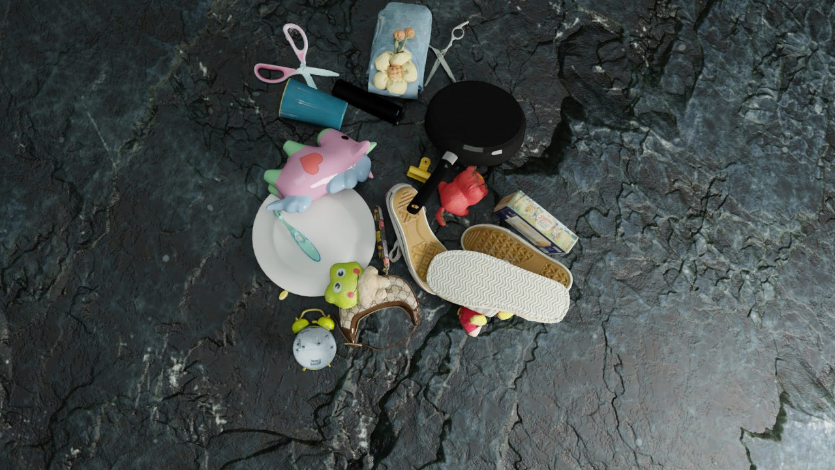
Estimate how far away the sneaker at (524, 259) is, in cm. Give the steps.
Edges: (462, 234), (572, 277)
Real span parallel to the image plane ≈ 23.7 cm
Span in pixels = √((572 - 462)² + (277 - 234)²) = 118 px
Focal length ≈ 600 px
Distance = focal length × real span / span in pixels = 600 × 23.7 / 118 = 120.5 cm
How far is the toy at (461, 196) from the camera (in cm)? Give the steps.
Edges: (435, 218), (487, 188)
Real span parallel to the image plane ≈ 11.8 cm
Span in pixels = √((487 - 435)² + (218 - 188)²) = 60 px
Distance = focal length × real span / span in pixels = 600 × 11.8 / 60 = 118.0 cm
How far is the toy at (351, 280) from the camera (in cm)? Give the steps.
Edges: (327, 285), (389, 285)
Real span parallel to the image plane ≈ 11.6 cm
Span in pixels = 389 - 327 = 62 px
Distance = focal length × real span / span in pixels = 600 × 11.6 / 62 = 112.3 cm
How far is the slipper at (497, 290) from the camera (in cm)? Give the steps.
Edges: (429, 264), (568, 310)
Real span parallel to the image plane ≈ 27.9 cm
Span in pixels = √((568 - 429)² + (310 - 264)²) = 146 px
Distance = focal length × real span / span in pixels = 600 × 27.9 / 146 = 114.7 cm
